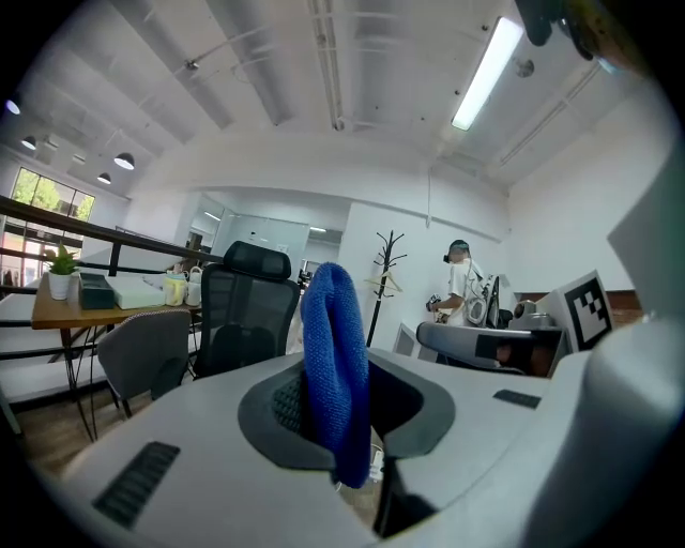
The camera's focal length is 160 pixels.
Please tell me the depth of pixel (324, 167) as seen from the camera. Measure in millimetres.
The camera is 2051 millimetres from pixel (324, 167).
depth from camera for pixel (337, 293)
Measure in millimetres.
Estimated at 91 millimetres.
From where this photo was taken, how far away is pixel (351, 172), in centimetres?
I'd estimate 201.0 centimetres.
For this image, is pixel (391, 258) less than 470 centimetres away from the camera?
yes
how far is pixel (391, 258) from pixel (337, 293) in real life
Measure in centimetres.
Roughly 192.2 centimetres in a straight line.
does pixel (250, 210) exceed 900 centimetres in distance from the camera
no
